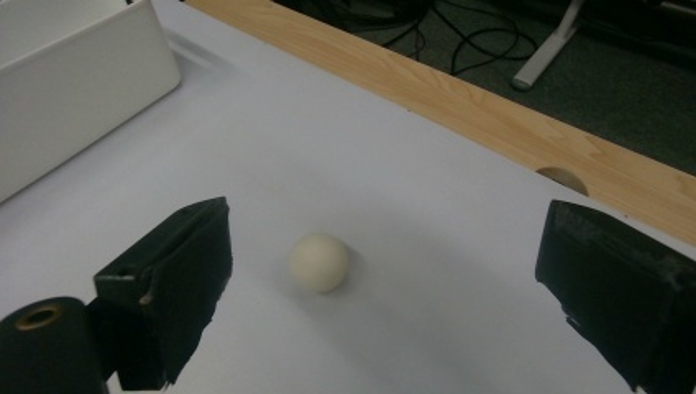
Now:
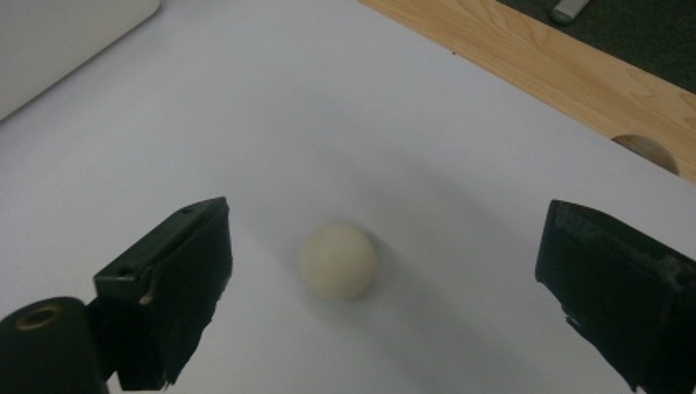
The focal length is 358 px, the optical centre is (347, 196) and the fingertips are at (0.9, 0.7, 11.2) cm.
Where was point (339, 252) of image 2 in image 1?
[318, 251]
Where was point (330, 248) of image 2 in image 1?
[312, 248]
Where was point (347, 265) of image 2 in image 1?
[325, 260]
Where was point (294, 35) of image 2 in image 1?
[284, 102]
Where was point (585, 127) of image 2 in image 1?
[512, 162]
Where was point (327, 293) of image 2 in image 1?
[310, 288]
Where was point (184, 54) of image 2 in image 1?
[196, 119]
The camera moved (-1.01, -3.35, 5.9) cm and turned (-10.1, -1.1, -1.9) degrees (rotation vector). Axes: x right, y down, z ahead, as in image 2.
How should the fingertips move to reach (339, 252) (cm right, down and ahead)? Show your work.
In image 1: (318, 251)
Lens distortion: small
With the camera's turn undone = (318, 251) rotated by (10.1, 1.1, 1.9) degrees = (324, 187)
Disparity in y = 187 - 252 = -65 px
Pixels from centre = 187 - 196 = -9 px
Depth = (focal length * move down - pixels from centre * move ahead) / disparity = (358 * (-3.35) - (-9) * 5.9) / (-65) = (-1199.3 - (-53.1)) / (-65) = -1146.2 / (-65) = 17.6 cm
Right of the camera = (x - centre x) * depth / focal length = (339 - 347) * 17.6 / 358 = -0.4 cm
Down from the camera = (y - centre y) * depth / focal length = (252 - 196) * 17.6 / 358 = 2.8 cm
From the fingertips = (right, down, depth) - fingertips = (-0.4, 2.8, 17.6) - (0.9, 0.7, 11.2) = (-1.3, 2.1, 6.4) cm
If I closed now, would that point be between the fingertips? no
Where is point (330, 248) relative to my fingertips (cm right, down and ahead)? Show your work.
In image 1: (312, 248)
Lens distortion: small
With the camera's turn undone = (312, 248) rotated by (10.1, 1.1, 1.9) degrees = (319, 183)
Disparity in y = 183 - 248 = -65 px
Pixels from centre = 183 - 196 = -13 px
Depth = (focal length * move down - pixels from centre * move ahead) / disparity = (358 * (-3.35) - (-13) * 5.9) / (-65) = (-1199.3 - (-76.7)) / (-65) = -1122.6 / (-65) = 17.3 cm
Right of the camera = (x - centre x) * depth / focal length = (330 - 347) * 17.3 / 358 = -0.8 cm
Down from the camera = (y - centre y) * depth / focal length = (248 - 196) * 17.3 / 358 = 2.5 cm
From the fingertips = (right, down, depth) - fingertips = (-0.8, 2.5, 17.3) - (0.9, 0.7, 11.2) = (-1.7, 1.8, 6.1) cm
If I closed now, would that point be between the fingertips? no
